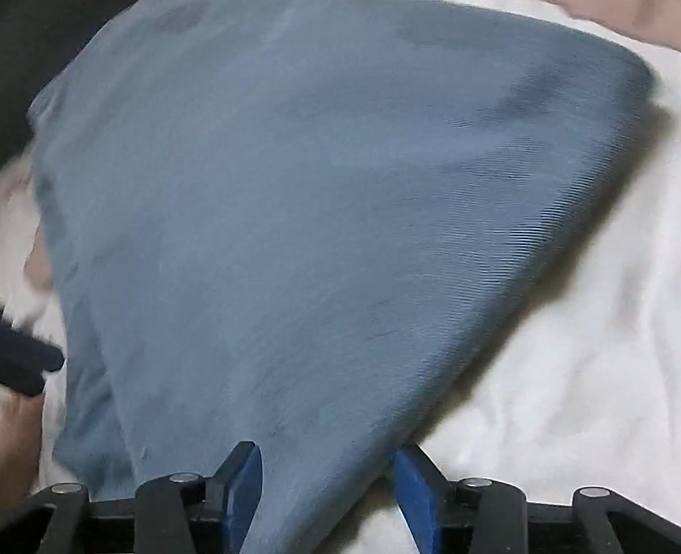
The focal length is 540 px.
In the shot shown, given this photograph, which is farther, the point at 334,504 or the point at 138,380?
the point at 138,380

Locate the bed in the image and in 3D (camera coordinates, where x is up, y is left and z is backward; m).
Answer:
[671,271], at (0.004, -0.110, -0.155)

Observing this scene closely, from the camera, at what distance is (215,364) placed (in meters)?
0.248

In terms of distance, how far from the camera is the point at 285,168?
0.276 m

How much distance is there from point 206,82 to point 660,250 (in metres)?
0.310

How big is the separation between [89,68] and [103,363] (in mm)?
307

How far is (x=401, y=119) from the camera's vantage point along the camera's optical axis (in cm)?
24.4

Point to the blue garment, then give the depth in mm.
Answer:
(315, 213), 249 mm

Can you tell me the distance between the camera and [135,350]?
0.940 ft

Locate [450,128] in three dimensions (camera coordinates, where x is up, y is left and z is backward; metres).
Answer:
(0.065, -0.047, -0.224)

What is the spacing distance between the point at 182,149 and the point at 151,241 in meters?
0.068

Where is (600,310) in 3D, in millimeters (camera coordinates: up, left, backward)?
(-10, -87, -165)

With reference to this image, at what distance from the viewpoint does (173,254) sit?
0.303 meters

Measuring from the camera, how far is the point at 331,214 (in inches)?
9.53

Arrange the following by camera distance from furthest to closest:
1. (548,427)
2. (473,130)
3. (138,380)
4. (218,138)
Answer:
(218,138) → (138,380) → (473,130) → (548,427)

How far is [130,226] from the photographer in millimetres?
346

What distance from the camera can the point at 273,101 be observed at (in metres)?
0.310

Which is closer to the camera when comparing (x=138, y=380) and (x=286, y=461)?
(x=286, y=461)

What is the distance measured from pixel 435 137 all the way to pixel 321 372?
4.39 inches
